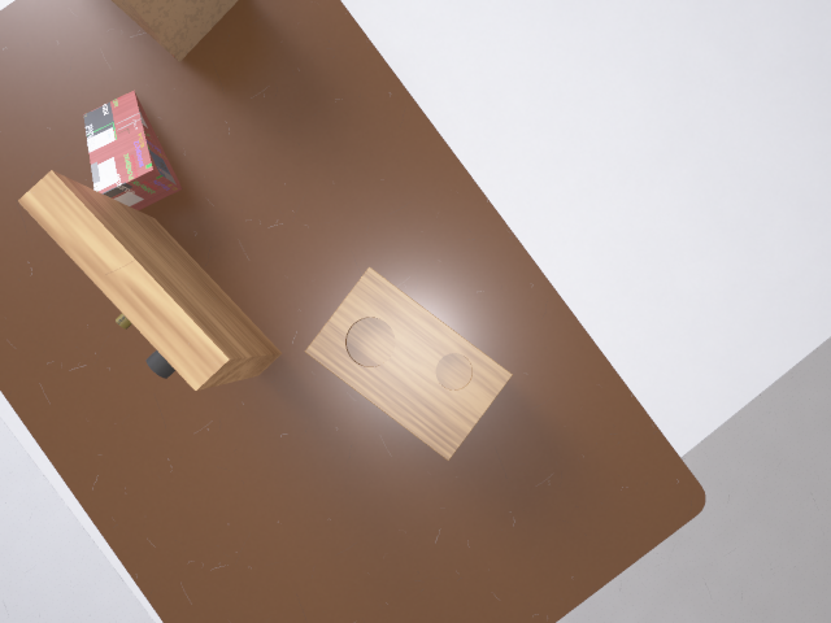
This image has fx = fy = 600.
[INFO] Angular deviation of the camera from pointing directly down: 3°
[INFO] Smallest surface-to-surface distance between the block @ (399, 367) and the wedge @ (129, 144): 155mm
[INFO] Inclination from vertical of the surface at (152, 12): 0°
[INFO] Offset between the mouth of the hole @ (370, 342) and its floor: 7mm
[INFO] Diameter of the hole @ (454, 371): 24mm
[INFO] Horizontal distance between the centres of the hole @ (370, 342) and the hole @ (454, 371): 57mm
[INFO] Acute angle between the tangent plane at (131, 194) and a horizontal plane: 90°
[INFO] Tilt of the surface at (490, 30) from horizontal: 0°
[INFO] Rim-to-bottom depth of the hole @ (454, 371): 4mm
